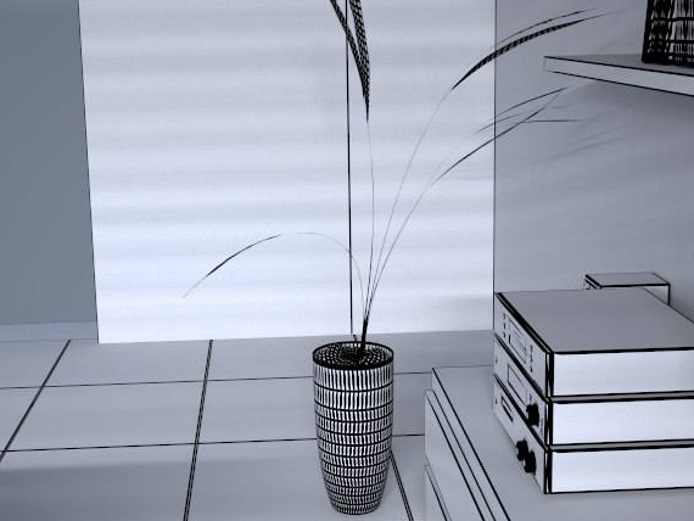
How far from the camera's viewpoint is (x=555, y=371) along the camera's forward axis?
1939mm

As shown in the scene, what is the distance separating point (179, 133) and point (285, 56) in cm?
53

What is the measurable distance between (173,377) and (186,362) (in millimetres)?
189

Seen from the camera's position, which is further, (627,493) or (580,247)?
(580,247)

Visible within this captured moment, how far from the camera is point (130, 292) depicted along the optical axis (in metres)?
4.45

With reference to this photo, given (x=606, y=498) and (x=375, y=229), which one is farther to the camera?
(x=375, y=229)

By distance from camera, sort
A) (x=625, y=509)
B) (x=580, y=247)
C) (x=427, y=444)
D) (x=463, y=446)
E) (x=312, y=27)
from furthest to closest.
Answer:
(x=312, y=27)
(x=580, y=247)
(x=427, y=444)
(x=463, y=446)
(x=625, y=509)

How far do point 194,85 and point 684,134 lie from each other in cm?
232

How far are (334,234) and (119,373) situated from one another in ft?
3.42

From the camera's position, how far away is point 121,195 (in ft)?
14.3

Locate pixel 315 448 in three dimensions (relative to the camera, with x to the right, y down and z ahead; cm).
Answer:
(-10, 59, 338)

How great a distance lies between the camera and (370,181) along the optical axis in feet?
14.5

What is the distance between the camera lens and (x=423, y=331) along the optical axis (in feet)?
15.1

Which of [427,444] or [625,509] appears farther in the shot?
[427,444]

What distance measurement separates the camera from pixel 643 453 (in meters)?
1.99

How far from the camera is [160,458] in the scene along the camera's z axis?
3314 mm

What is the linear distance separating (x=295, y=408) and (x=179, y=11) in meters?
1.65

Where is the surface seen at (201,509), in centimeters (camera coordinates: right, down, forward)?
(-40, 68, 297)

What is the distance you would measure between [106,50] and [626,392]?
290 cm

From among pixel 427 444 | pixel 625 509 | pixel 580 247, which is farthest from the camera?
pixel 580 247

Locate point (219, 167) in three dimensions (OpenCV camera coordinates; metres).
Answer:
(-0.52, -0.38, 4.36)

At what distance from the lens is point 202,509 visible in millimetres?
2971

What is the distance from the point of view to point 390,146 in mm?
4402
